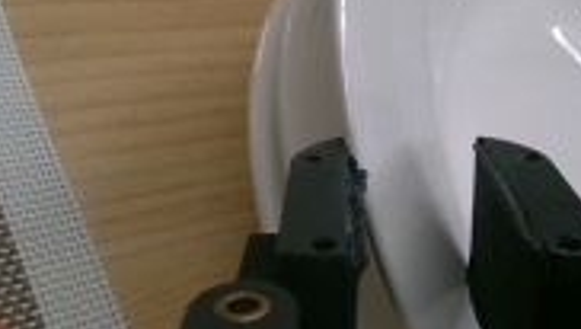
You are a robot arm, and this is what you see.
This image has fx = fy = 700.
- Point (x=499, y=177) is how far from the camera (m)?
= 0.09
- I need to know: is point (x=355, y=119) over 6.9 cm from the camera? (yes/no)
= yes
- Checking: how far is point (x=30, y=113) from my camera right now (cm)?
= 15
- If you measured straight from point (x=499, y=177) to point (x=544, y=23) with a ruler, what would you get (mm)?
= 122
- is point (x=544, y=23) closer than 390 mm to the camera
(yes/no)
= yes
